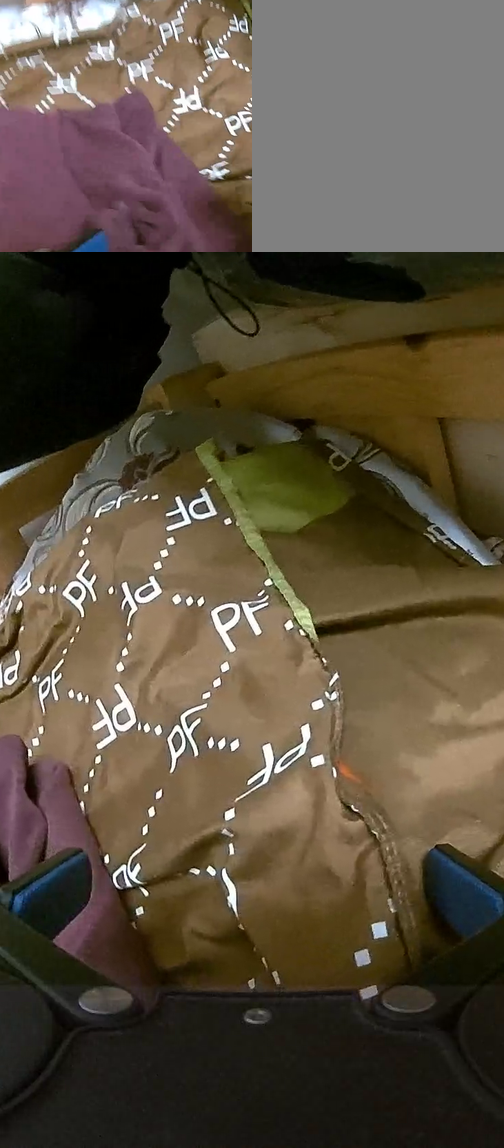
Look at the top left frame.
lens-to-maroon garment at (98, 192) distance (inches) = 12.1
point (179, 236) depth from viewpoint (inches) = 9.5
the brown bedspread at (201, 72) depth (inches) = 15.0
